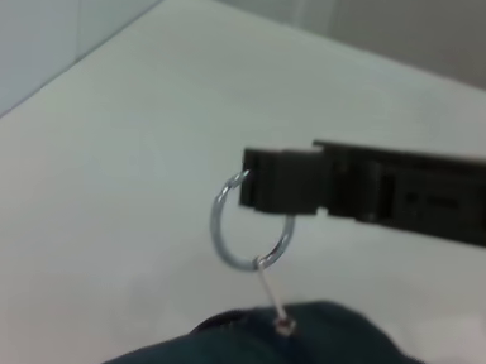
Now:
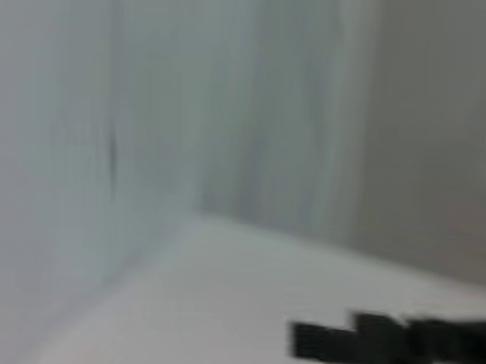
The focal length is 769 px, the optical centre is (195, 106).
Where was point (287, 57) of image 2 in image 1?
out of view
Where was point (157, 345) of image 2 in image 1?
[120, 116]
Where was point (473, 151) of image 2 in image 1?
out of view
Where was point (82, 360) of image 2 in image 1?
[40, 128]
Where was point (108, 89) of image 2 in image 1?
out of view
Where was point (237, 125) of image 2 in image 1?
out of view
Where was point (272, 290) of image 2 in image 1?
[245, 64]
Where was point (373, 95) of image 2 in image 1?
out of view
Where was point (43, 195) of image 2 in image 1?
out of view
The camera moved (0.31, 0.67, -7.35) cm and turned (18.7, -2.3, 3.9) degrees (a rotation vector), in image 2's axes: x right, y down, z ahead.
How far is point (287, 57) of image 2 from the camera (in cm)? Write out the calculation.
In image 1: out of view, so can't triangulate
Depth ~ 102.3 cm
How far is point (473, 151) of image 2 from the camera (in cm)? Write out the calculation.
In image 1: out of view, so can't triangulate
Depth ~ 150.7 cm
